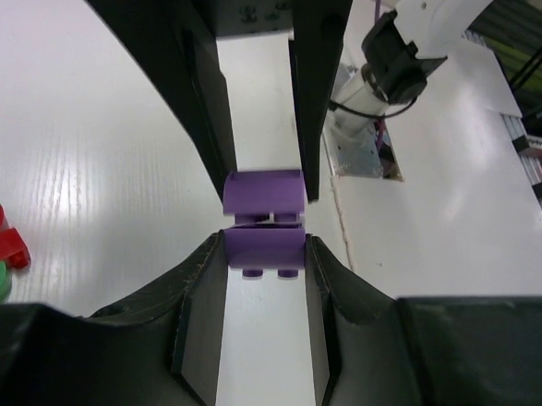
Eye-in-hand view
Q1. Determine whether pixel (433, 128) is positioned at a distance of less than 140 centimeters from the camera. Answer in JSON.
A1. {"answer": true}

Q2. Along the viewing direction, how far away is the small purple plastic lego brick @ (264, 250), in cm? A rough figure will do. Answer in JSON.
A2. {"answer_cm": 15}

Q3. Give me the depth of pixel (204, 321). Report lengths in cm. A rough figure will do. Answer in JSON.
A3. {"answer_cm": 10}

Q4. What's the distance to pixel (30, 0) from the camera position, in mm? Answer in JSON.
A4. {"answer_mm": 380}

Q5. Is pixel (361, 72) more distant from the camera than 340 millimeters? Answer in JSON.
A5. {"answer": true}

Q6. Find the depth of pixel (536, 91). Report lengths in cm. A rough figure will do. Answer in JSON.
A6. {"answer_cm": 305}

